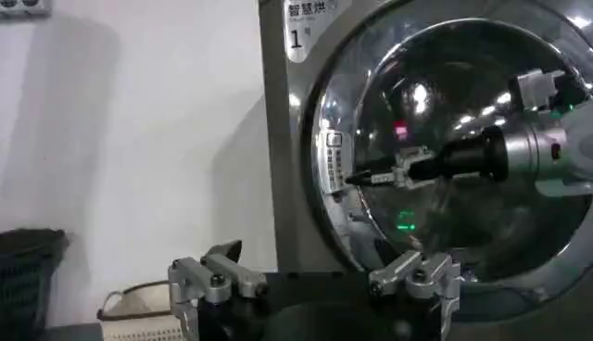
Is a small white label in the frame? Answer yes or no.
Yes
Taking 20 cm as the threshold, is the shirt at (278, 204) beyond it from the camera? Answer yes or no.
This photo doesn't show any shirt.
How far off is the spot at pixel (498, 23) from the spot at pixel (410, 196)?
30.6 cm
